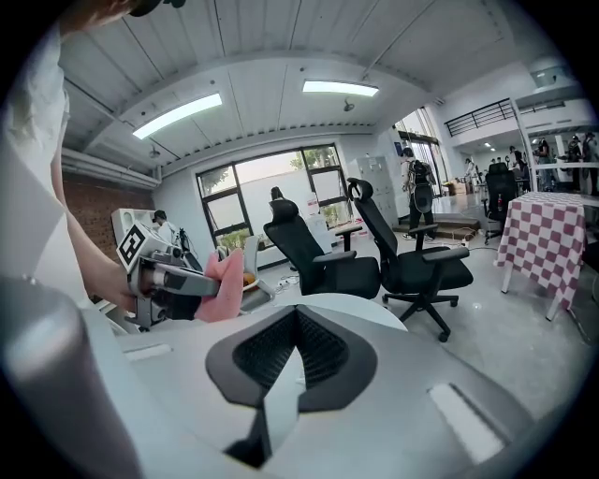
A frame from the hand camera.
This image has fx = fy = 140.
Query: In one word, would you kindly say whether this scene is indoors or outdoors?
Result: Indoors
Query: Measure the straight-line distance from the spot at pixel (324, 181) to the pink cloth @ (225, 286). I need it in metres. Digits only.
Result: 3.62
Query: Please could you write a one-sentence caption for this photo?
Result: A fisheye view from a gripper shows a bright workspace with office chairs, tall windows and people in the background.
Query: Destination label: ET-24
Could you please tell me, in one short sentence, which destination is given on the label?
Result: The destination on the label is ET-24.
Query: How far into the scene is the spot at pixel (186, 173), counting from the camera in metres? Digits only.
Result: 2.59
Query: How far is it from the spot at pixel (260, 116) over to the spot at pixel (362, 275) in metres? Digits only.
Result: 2.95
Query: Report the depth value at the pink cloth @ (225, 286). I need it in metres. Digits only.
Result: 0.17
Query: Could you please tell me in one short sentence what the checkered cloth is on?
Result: The checkered cloth is draped over a table on the right.
